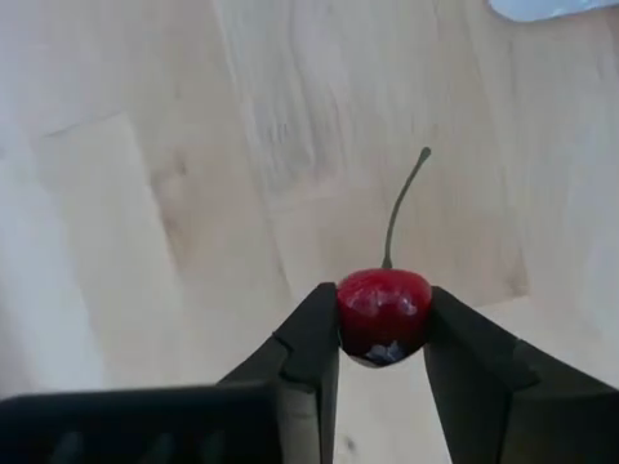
Given the spot at pixel (288, 195) and the red cherry near (384, 313), return the one closer to the camera.
=> The red cherry near (384, 313)
For the log: distance between the spot at pixel (110, 178) and the red cherry near (384, 313)? Roughly is fine.
=> 15 centimetres
How far off is the spot at pixel (324, 62) from whoever took this picture? Roughly is fine.
=> 16 centimetres
